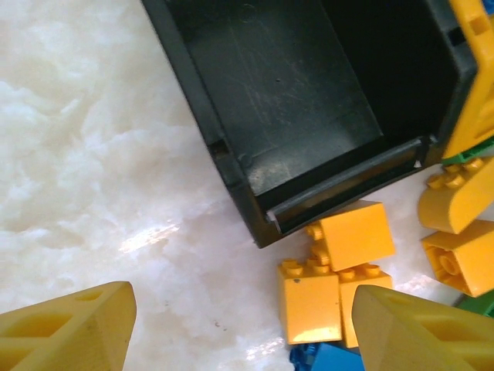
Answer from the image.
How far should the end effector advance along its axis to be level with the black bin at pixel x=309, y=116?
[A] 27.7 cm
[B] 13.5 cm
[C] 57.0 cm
[B] 13.5 cm
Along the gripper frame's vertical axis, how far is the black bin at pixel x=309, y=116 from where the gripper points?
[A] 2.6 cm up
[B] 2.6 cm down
[A] 2.6 cm up
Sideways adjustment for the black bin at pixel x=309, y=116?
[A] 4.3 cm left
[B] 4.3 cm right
[B] 4.3 cm right
